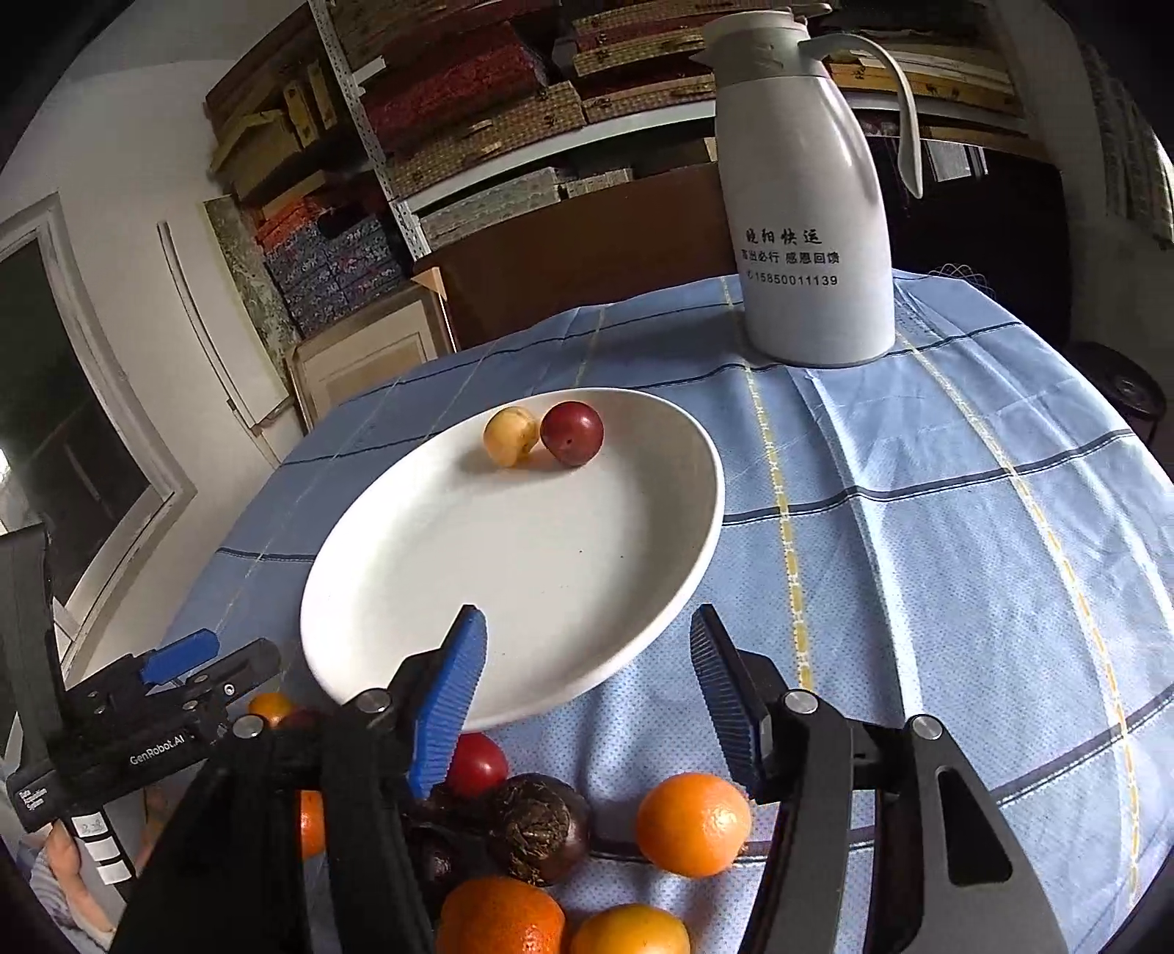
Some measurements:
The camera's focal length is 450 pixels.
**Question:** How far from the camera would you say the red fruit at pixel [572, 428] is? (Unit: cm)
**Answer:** 28.1cm.

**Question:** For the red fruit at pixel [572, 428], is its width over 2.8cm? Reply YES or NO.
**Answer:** YES.

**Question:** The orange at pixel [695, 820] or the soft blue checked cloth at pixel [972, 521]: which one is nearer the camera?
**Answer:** The orange.

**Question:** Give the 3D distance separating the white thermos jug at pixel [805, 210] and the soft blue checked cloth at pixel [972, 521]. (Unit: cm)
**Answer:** 23.0cm.

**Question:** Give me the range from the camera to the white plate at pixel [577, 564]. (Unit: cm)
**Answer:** 23.4cm.

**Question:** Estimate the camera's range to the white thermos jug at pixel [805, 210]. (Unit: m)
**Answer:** 0.243m.

